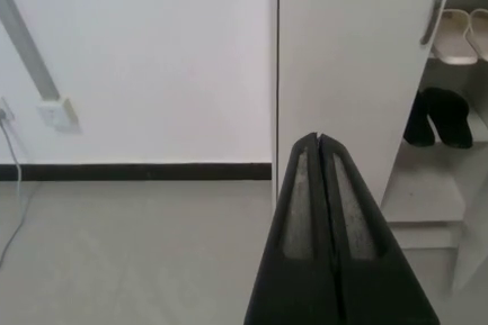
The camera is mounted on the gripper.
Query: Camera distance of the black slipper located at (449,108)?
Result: About 977 millimeters.
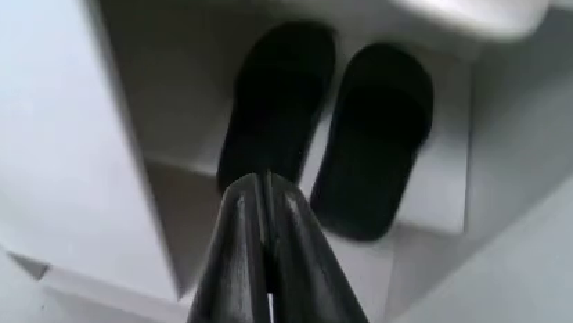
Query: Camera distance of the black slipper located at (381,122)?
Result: About 446 millimeters.
